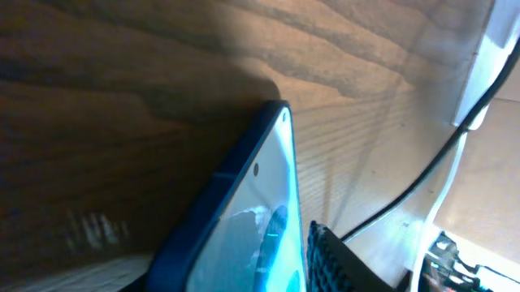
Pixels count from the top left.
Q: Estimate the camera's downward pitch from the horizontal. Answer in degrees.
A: 42
